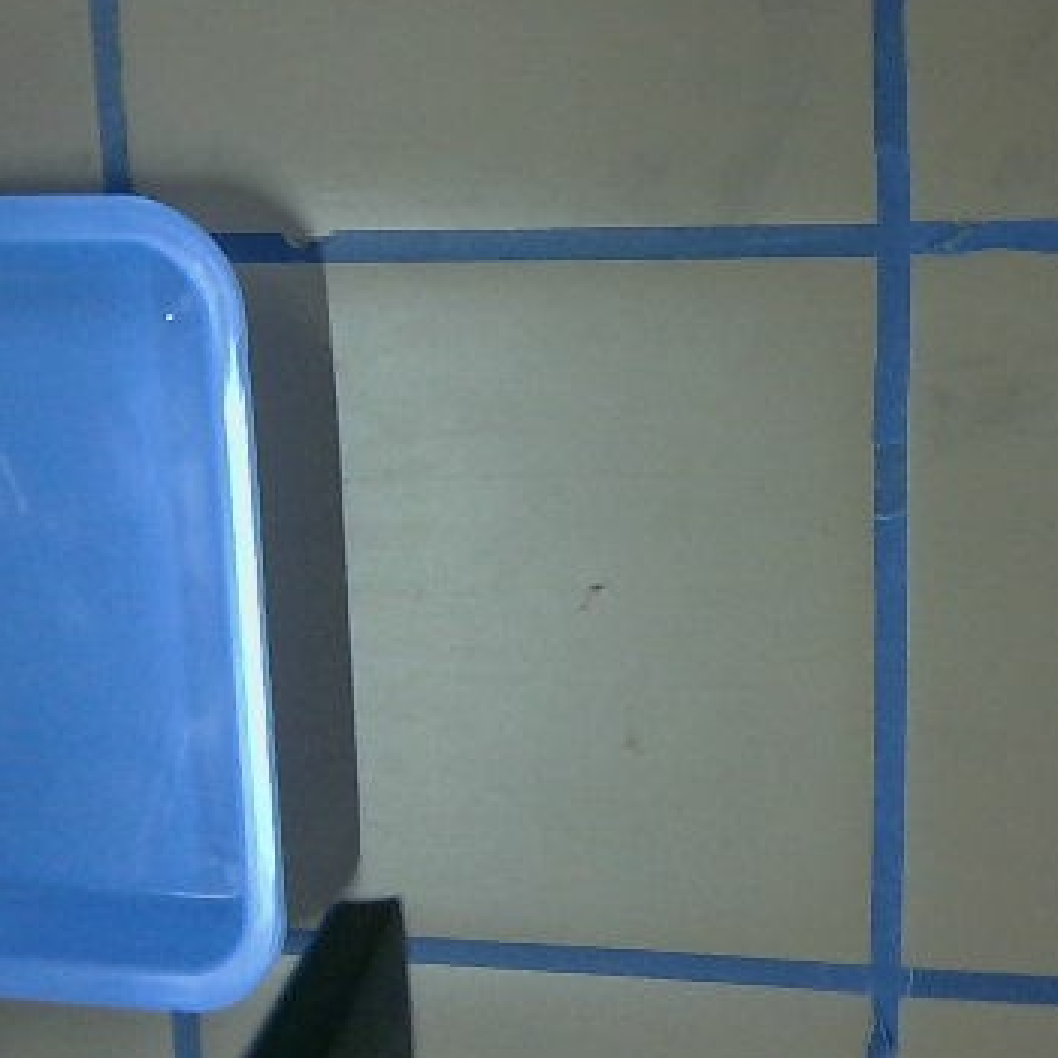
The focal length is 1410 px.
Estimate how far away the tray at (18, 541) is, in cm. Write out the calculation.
Actual span: about 26.4 cm
Endpoints: (18, 197), (18, 999)
Span in the image = 999 - 197 = 802 px
Distance from the camera = focal length * actual span / span in the image = 1410 * 26.4 / 802 = 46.4 cm
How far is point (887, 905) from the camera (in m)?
0.455
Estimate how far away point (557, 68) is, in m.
0.422
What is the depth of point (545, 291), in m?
0.434
